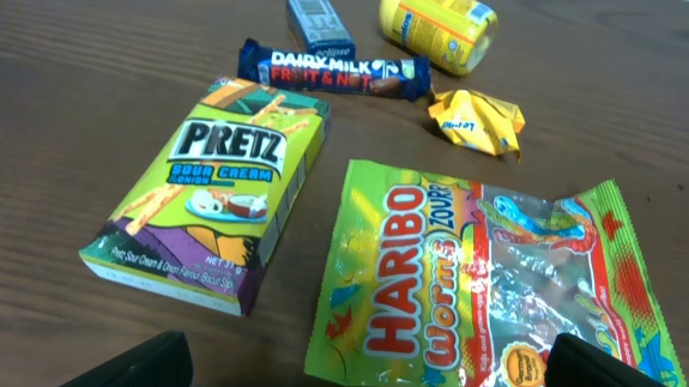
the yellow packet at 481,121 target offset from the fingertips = 3 inches right, 0 inches up and 8 inches forward
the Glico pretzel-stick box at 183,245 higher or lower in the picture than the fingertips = higher
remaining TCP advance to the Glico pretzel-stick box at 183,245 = 4 inches
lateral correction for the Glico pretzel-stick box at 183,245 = 3 inches left
